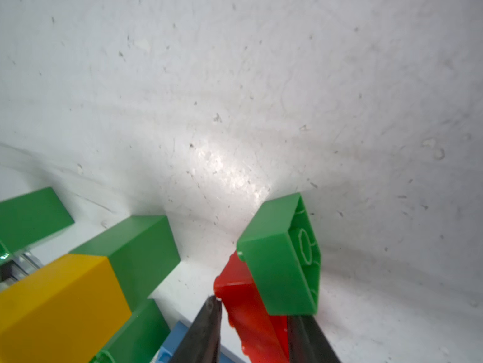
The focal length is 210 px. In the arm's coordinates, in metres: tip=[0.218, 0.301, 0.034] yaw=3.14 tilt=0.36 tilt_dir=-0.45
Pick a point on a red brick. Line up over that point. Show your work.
Red brick: at (247, 324)
Spot straight below the gripper: (254, 307)
Offset right in the picture ≈ 0.000 m
Offset up in the picture ≈ 0.002 m
Picture right, in the arm's axes = (cos(yaw), sin(yaw)) = (cos(3.14), sin(3.14)) = (-1.000, 0.002)
Picture up, in the arm's axes = (-sin(yaw), cos(yaw)) = (-0.002, -1.000)
Move = offset right × picture right + offset up × picture up = 0.000 × (-1.000, 0.002) + 0.002 × (-0.002, -1.000) = (0.000, -0.002) m
New position = tip + move = (0.218, 0.301) + (0.000, -0.002) = (0.218, 0.299) m
Length of the move = √(0.000² + (-0.002)²) = 0.002 m
Lined up already (within 0.02 m)? 0.002 < 0.02, so yes
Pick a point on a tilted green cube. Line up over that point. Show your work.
Tilted green cube: at (277, 259)
Spot straight below the gripper: (254, 307)
Offset right in the picture ≈ 0.012 m
Offset up in the picture ≈ 0.036 m
Picture right, in the arm's axes = (cos(yaw), sin(yaw)) = (cos(3.14), sin(3.14)) = (-1.000, 0.002)
Picture up, in the arm's axes = (-sin(yaw), cos(yaw)) = (-0.002, -1.000)
Move = offset right × picture right + offset up × picture up = 0.012 × (-1.000, 0.002) + 0.036 × (-0.002, -1.000) = (-0.012, -0.036) m
New position = tip + move = (0.218, 0.301) + (-0.012, -0.036) = (0.206, 0.265) m
Length of the move = √((-0.012)² + (-0.036)²) = 0.038 m
Lined up already (within 0.02 m)? 0.038 ≥ 0.02, so no
